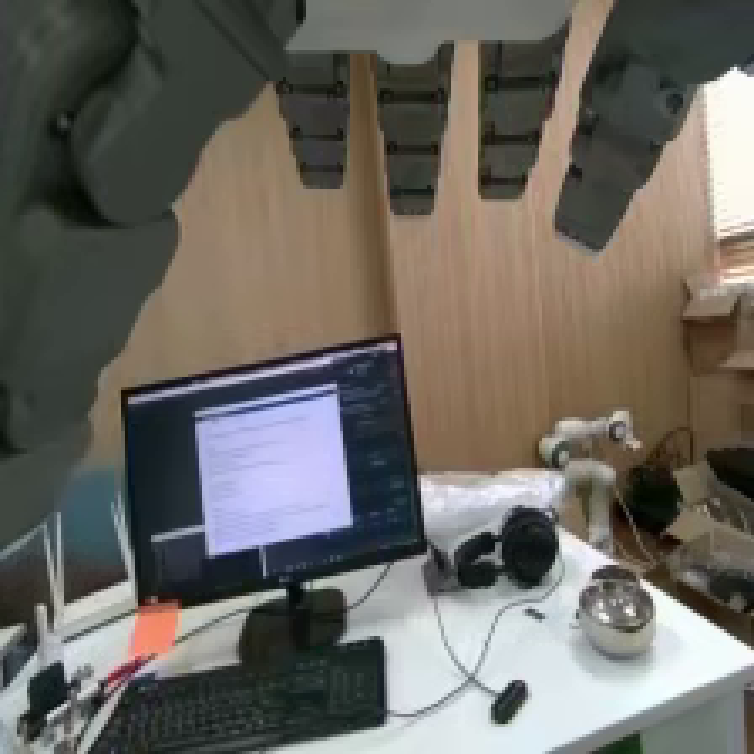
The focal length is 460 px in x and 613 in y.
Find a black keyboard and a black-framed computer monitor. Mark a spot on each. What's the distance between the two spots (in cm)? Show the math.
Black keyboard: at (334, 688), depth: about 71.0 cm
Black-framed computer monitor: at (294, 472), depth: about 88.8 cm
Gap in the image plane: about 24.3 cm
Depth gap = 88.8 - 71.0 = 17.8 cm
Straight-line distance = sqrt(gap in the image plane^2 + depth gap^2) = sqrt(24.3^2 + 17.8^2) = 30.1 cm
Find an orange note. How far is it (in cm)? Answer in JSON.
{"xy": [156, 631], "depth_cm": 81.8}
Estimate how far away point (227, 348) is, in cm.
252.8
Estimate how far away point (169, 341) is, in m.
2.457
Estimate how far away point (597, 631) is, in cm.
69.7
